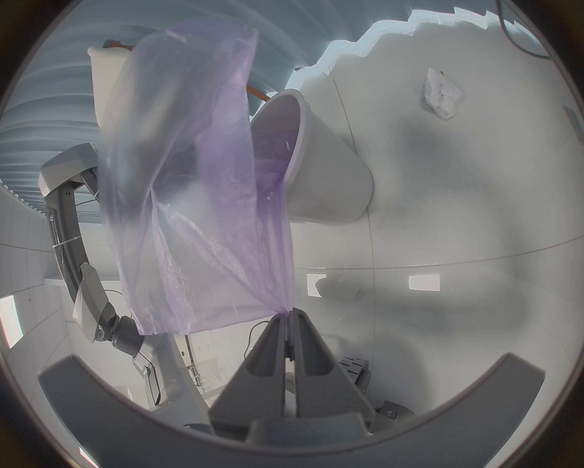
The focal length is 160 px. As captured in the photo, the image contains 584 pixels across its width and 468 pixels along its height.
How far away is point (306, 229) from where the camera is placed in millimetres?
466

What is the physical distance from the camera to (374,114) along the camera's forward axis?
323 mm

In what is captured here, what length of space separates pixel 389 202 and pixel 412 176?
0.253 feet

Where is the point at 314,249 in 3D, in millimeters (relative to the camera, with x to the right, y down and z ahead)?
(68, 44, 443)

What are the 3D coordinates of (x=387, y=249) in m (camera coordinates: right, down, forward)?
(0.210, 0.035, 0.311)

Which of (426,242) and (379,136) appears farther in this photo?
(379,136)

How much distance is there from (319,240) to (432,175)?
0.314 m

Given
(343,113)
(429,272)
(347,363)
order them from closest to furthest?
(429,272), (347,363), (343,113)

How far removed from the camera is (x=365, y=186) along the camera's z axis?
31.0 centimetres

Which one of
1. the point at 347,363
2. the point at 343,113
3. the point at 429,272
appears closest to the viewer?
the point at 429,272

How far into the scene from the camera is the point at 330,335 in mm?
390

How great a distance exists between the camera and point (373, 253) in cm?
33.1

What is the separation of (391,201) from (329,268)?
224 millimetres

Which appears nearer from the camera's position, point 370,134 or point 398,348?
point 398,348

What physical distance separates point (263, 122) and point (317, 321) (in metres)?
0.500

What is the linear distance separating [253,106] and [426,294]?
979 millimetres

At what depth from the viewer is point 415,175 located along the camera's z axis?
27.0cm

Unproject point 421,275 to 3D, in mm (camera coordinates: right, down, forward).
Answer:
(264, 84, 257)

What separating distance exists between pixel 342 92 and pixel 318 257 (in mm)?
516

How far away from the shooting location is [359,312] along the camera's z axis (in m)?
0.340

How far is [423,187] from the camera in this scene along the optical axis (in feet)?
0.848

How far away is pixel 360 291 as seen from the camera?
1.130 feet
